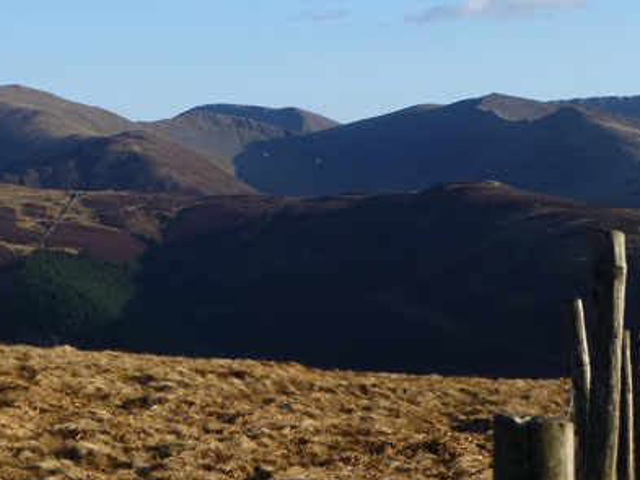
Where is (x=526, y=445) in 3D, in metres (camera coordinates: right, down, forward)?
(1.22, 1.22, 6.20)

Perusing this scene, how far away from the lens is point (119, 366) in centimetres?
3208

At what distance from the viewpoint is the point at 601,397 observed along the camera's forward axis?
531 inches

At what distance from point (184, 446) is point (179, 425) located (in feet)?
7.53

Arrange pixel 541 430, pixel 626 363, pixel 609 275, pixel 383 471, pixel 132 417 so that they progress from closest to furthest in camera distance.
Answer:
pixel 541 430 < pixel 609 275 < pixel 626 363 < pixel 383 471 < pixel 132 417

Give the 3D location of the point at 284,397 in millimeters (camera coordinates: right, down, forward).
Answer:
(-1082, 4547, 29057)

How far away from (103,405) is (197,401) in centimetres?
267

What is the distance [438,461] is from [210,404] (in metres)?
7.63

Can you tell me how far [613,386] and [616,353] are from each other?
419mm

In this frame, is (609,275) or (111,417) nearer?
(609,275)

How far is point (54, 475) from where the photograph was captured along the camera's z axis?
1963 cm

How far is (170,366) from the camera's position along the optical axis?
32.7 m

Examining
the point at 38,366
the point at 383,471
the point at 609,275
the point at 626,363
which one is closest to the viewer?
the point at 609,275

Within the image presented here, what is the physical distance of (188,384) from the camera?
29.8m

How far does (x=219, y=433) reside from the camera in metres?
24.0

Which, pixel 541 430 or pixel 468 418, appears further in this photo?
pixel 468 418

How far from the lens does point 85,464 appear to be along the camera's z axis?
20.8 meters

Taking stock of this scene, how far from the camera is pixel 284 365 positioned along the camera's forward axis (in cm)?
3585

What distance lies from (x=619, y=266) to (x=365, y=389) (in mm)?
18332

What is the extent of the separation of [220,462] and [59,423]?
4.93 meters

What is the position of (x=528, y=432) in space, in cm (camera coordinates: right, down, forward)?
(123, 114, 617)

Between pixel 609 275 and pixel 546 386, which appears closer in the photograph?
pixel 609 275

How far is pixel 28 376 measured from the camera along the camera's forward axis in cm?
2953
